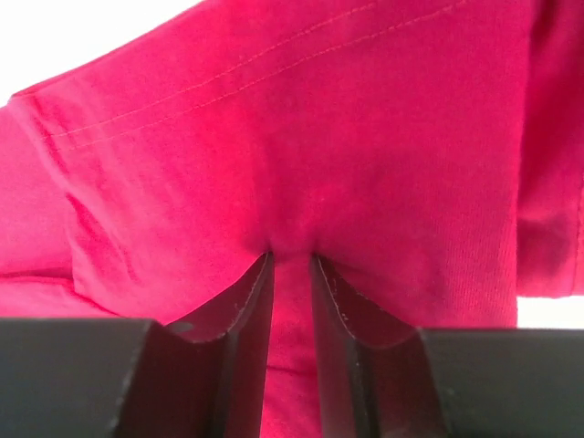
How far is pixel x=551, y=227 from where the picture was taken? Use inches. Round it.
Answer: Depth: 5 inches.
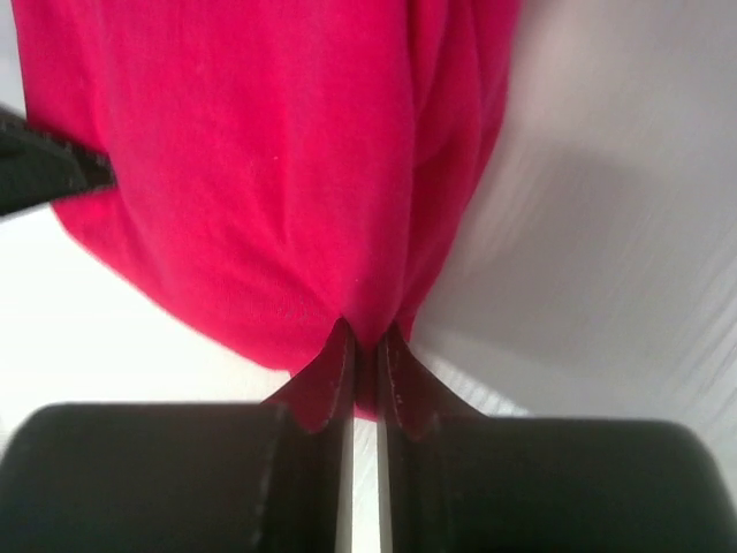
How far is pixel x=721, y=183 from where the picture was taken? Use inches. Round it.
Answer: Depth: 4 inches.
